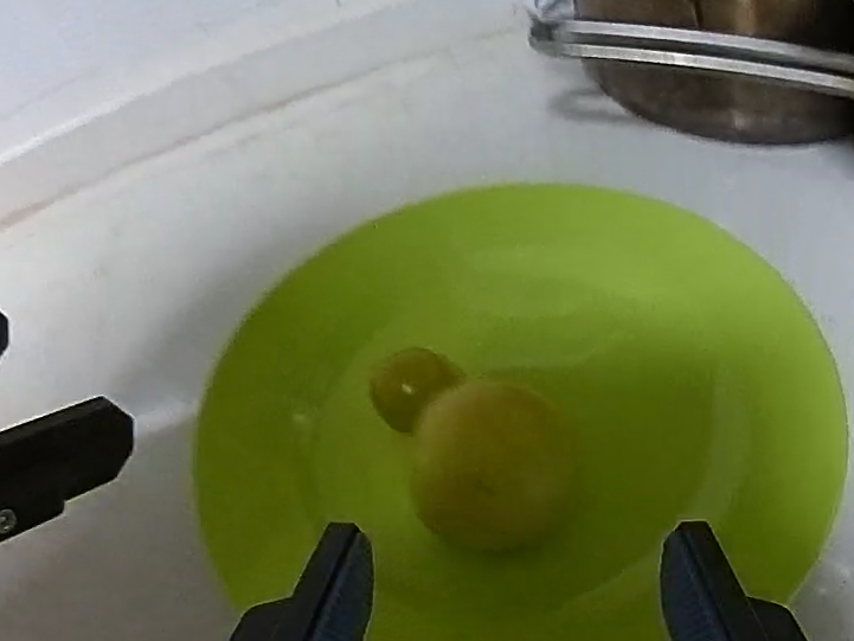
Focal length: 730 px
Q1. For my lab report, what is the width of the larger yellow-green fruit at <495, 460>? Answer in millimetres.
A1. 46 millimeters

Q2. Camera-to-green plate at <680, 358> range? Answer in millimetres.
A2. 258 millimeters

Q3. Report the depth value at the larger yellow-green fruit at <495, 460>. Answer in millimetres.
A3. 199 millimeters

